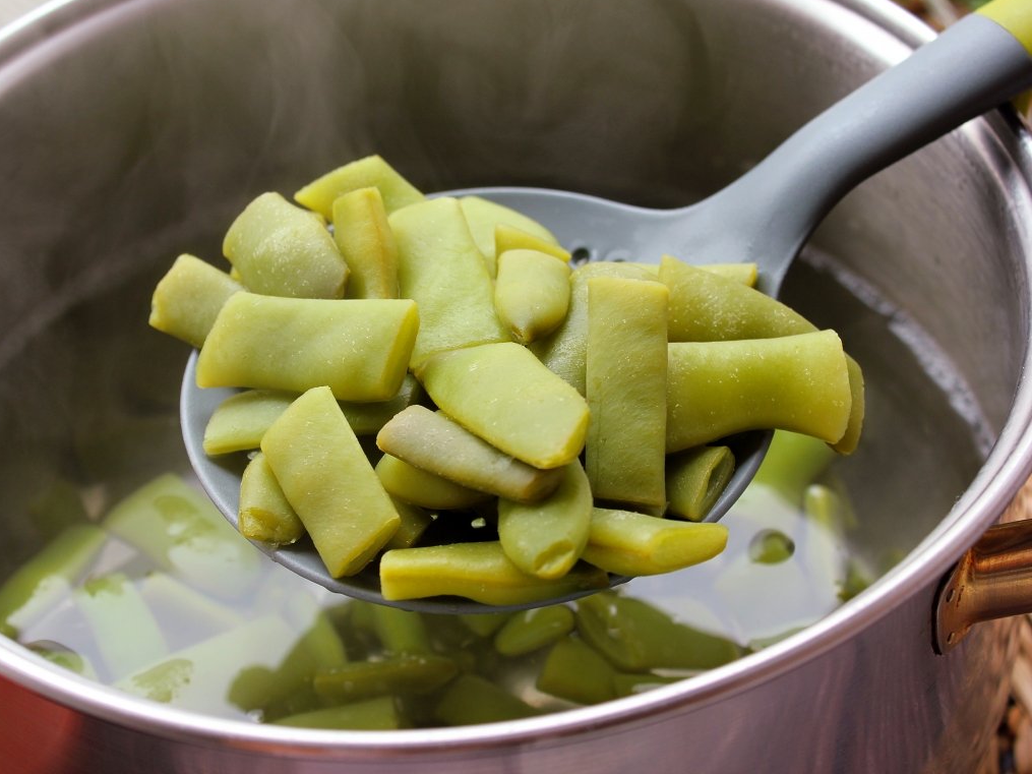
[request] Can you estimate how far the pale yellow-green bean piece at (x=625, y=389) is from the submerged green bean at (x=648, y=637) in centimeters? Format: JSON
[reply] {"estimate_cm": 7.5}
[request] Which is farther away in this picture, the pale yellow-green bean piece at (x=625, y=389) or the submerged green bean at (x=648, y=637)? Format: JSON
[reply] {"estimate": "submerged green bean"}
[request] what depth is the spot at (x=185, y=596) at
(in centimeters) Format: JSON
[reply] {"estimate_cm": 37.5}
